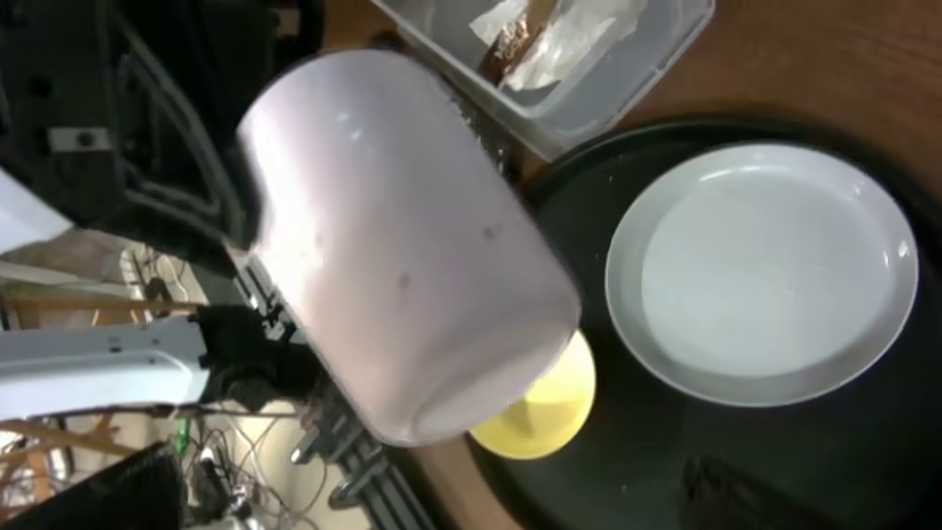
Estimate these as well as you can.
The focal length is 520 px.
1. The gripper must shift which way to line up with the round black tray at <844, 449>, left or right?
It's right for the round black tray at <844, 449>.
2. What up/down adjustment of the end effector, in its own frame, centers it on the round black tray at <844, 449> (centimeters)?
For the arm to point straight at the round black tray at <844, 449>, its up/down shift in gripper coordinates is 16.2 centimeters down.
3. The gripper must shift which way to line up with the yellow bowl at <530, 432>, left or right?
It's right for the yellow bowl at <530, 432>.
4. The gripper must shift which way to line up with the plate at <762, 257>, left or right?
It's right for the plate at <762, 257>.
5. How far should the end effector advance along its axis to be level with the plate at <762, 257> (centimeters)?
The plate at <762, 257> is 27.6 centimeters ahead.
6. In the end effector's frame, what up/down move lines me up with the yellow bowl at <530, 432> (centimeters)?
The up/down move of the end effector in its own frame that lines it up with the yellow bowl at <530, 432> is 21.8 centimeters down.
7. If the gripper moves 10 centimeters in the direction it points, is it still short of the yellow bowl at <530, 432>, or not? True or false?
True.
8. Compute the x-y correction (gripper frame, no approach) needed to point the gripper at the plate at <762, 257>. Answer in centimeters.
The sideways and vertical offset from the gripper's axis to the plate at <762, 257> is 24.1 centimeters right and 6.7 centimeters down.
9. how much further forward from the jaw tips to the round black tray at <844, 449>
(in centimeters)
The round black tray at <844, 449> is 18.2 centimeters ahead.
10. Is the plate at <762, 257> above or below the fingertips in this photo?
The plate at <762, 257> appears above the fingertips in the photo.
